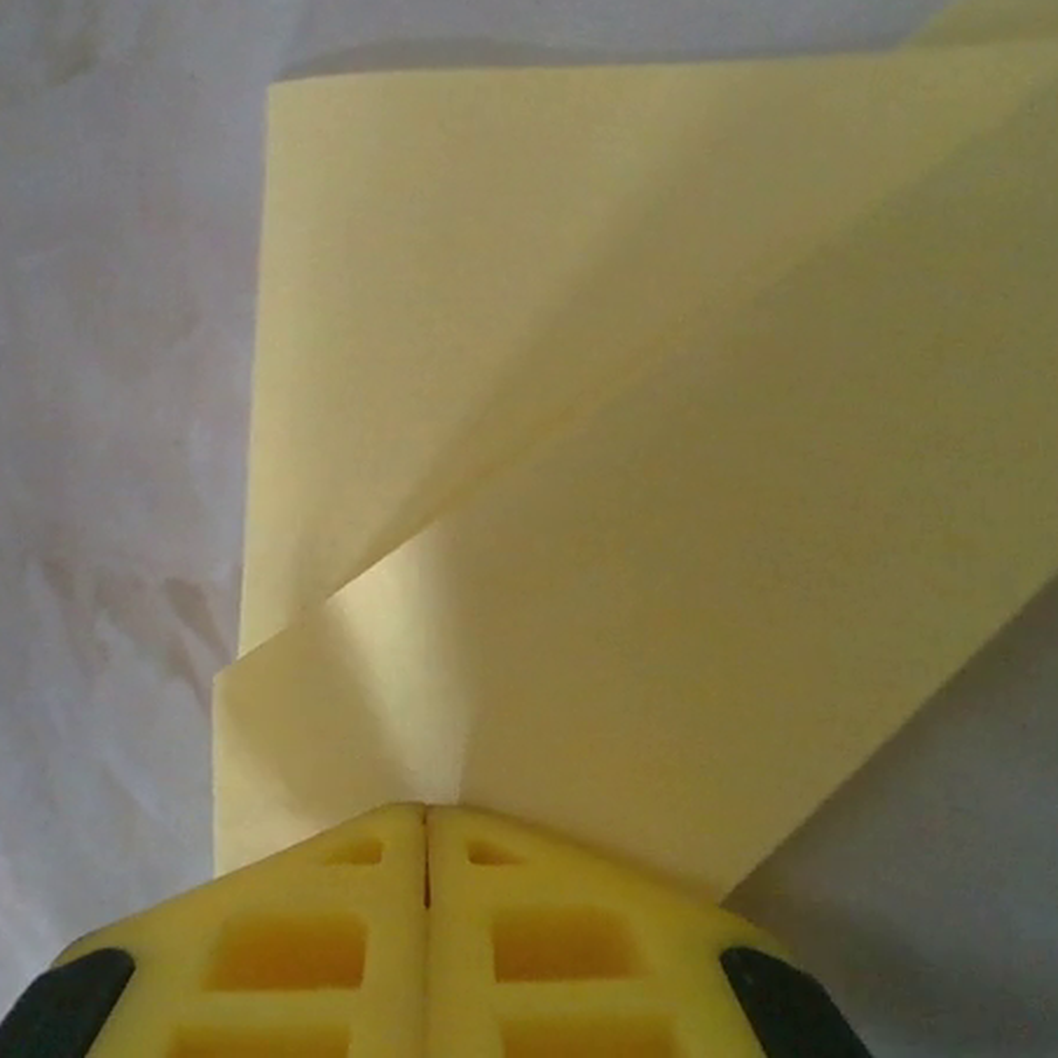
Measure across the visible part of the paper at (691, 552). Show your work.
Physical size: about 6.2 cm
Endpoints: (691, 66), (691, 881)
Size in pixels = 881 - 66 = 815 px
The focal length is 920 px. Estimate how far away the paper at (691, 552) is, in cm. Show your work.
Depth = focal length * physical size / size in pixels = 920 * 6.2 / 815 = 7.0 cm
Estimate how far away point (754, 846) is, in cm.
7.1
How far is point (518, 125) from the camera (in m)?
0.072
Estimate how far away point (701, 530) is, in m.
0.067
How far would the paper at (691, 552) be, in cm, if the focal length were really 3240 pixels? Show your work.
Depth = focal length * physical size / size in pixels = 3240 * 6.2 / 815 = 24.6 cm
